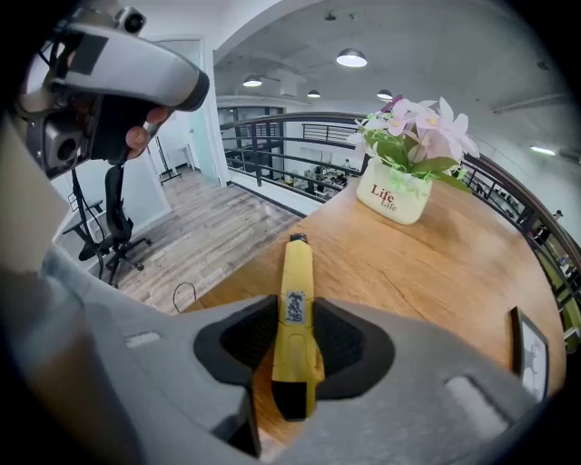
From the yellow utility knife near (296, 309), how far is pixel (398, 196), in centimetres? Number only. 20.5
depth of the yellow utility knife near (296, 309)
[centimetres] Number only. 10.7
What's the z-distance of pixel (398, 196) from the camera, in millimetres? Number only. 172
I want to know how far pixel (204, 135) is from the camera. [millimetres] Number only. 1689
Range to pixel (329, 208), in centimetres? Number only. 22.4
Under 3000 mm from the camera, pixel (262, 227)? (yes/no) yes
